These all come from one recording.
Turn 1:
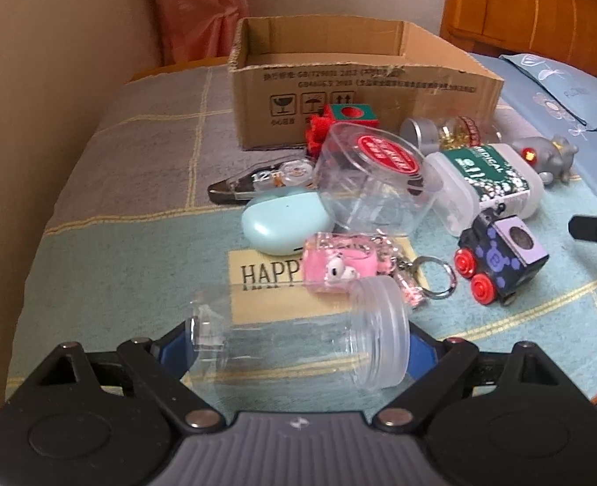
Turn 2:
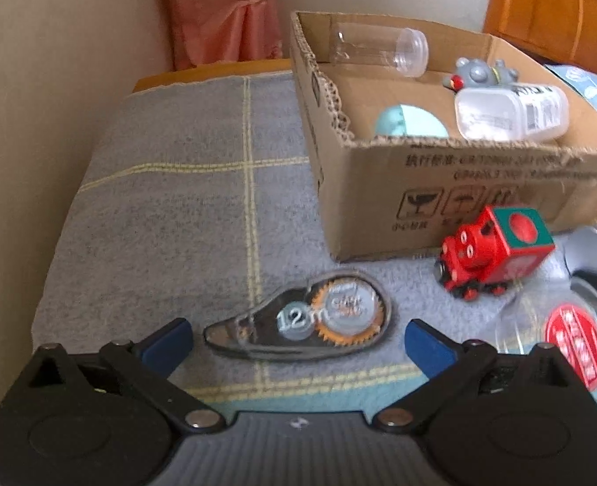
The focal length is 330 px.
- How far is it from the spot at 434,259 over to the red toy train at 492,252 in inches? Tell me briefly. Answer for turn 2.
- I get 1.8 in.
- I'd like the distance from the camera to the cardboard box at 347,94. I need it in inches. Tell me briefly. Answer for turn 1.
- The cardboard box at 347,94 sits about 9.2 in away.
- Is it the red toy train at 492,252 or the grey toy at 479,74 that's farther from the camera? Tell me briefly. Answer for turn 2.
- Looks like the grey toy.
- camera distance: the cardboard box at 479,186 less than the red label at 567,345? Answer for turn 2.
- No
